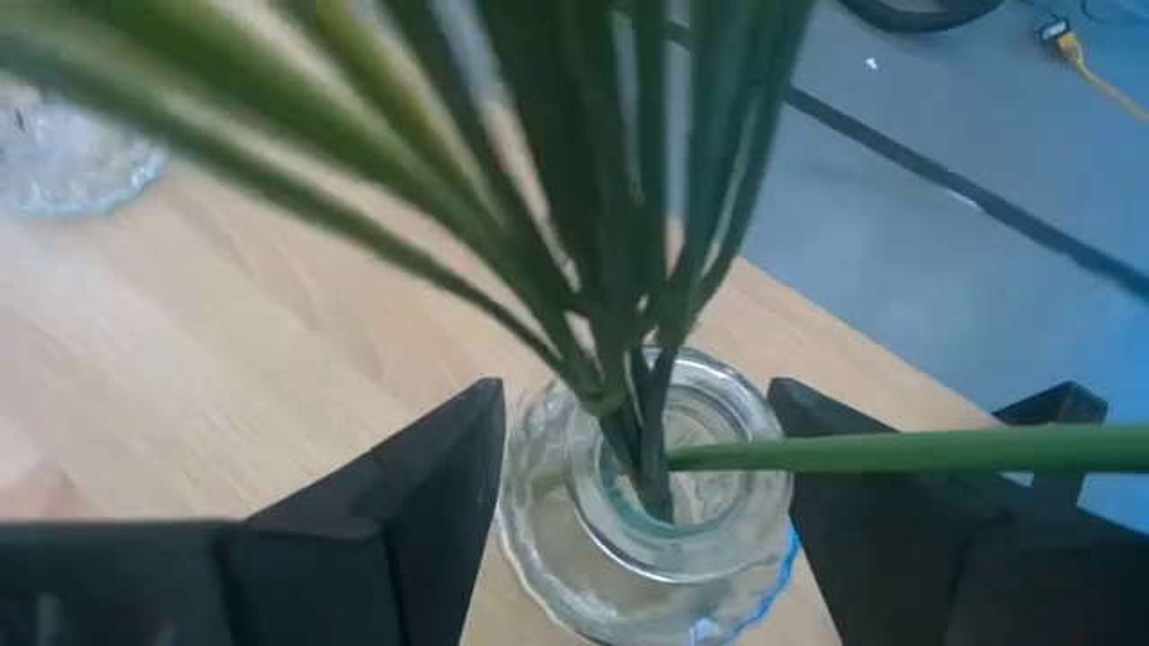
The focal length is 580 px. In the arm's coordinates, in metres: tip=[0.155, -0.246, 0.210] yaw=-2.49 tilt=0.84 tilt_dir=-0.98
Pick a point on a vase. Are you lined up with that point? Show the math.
Vase: at (640, 580)
Where the gripper would land if lowered straight down: (626, 419)
Error right in the picture ~ 0.003 m
Error up in the picture ~ -0.027 m
Picture right, in the arm's axes = (cos(yaw), sin(yaw)) = (cos(-2.49), sin(-2.49)) = (-0.795, -0.606)
Picture up, in the arm's axes = (-sin(yaw), cos(yaw)) = (0.606, -0.795)
Move = error right * picture right + error up * picture up = 0.003 * (-0.795, -0.606) + (-0.027) * (0.606, -0.795) = (-0.019, 0.020) m
Target = tip + move = (0.155, -0.246) + (-0.019, 0.020) = (0.136, -0.226) m
Distance to move = sqrt((-0.019)**2 + 0.020**2) = 0.028 m
Lined up (within 0.02 m)? 0.028 >= 0.02, so no
